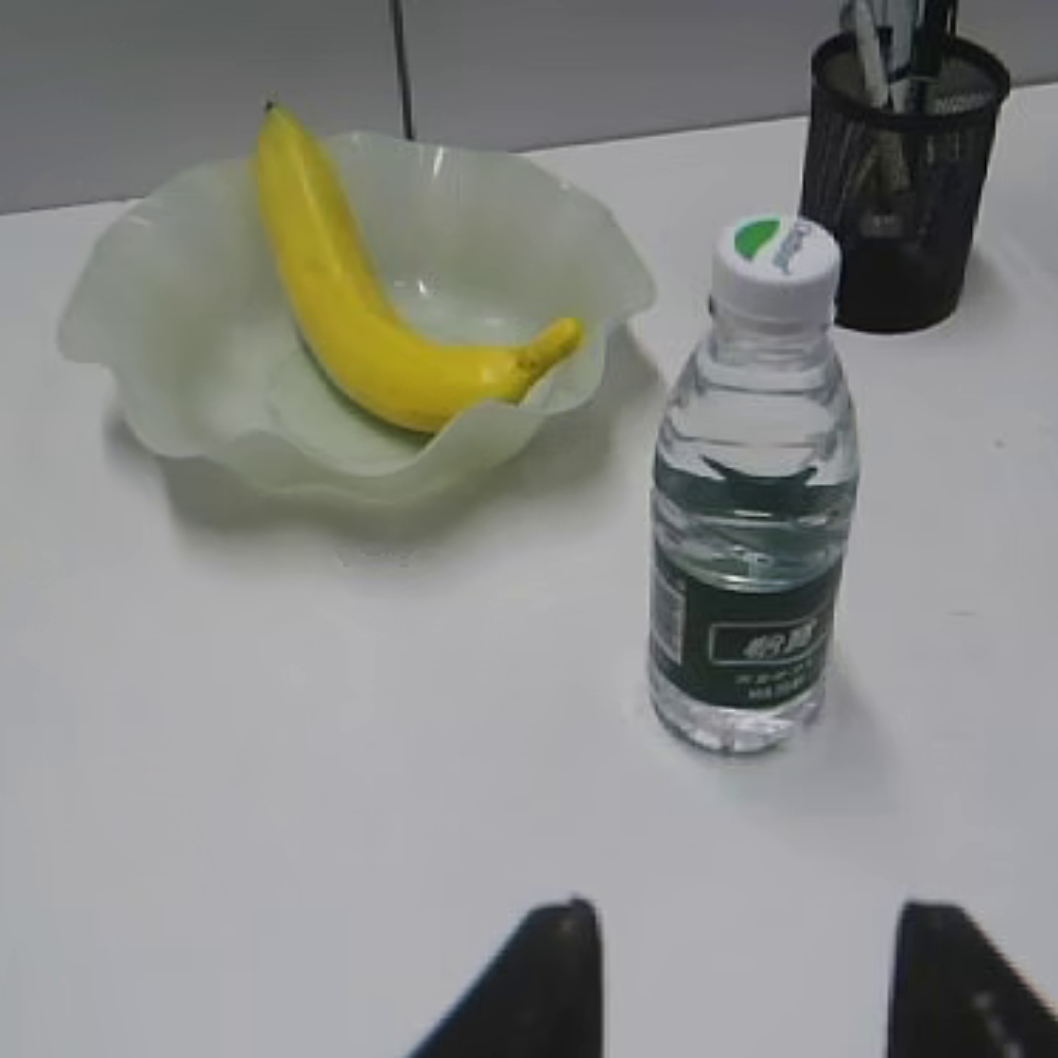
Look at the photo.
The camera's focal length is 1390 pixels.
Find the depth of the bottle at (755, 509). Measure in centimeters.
37.4
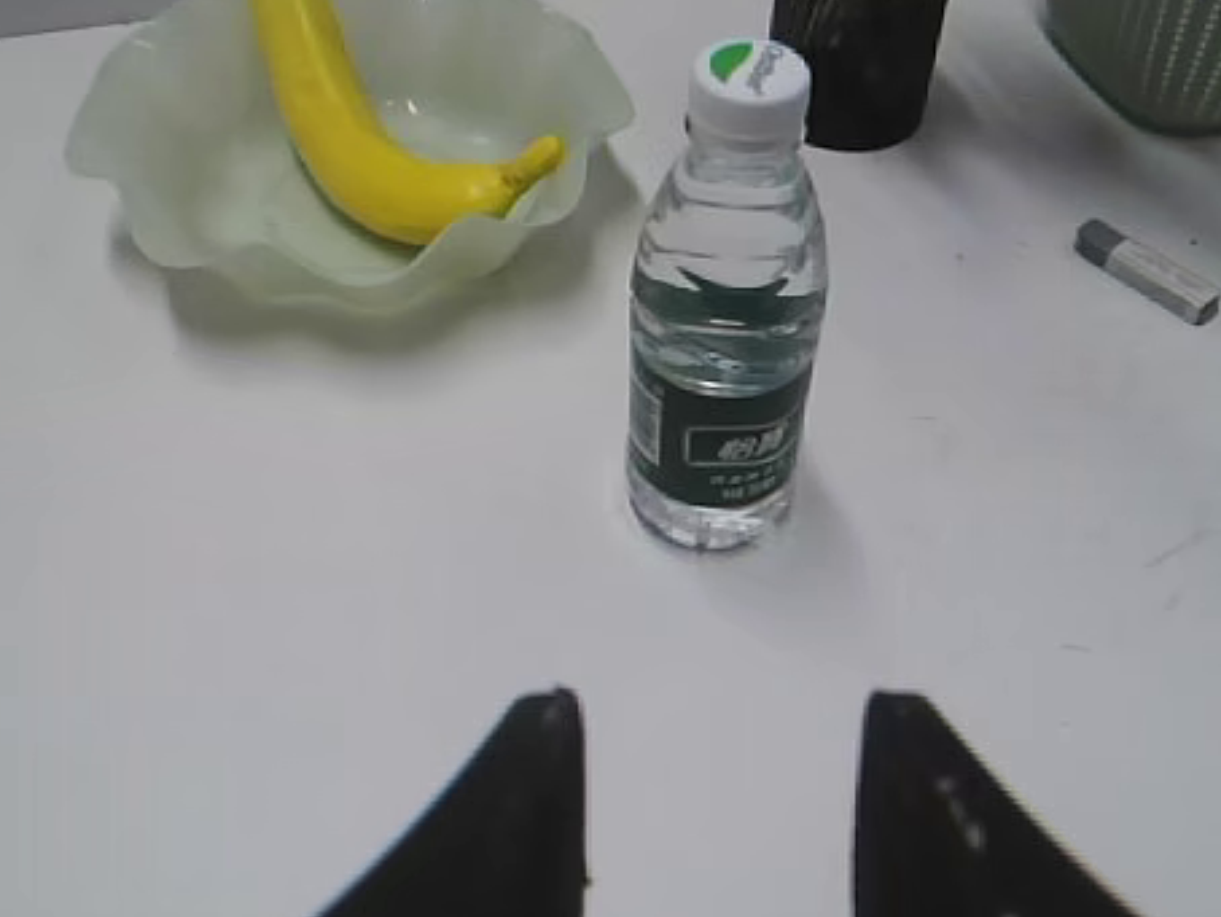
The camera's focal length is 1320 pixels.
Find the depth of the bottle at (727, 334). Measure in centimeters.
37.8
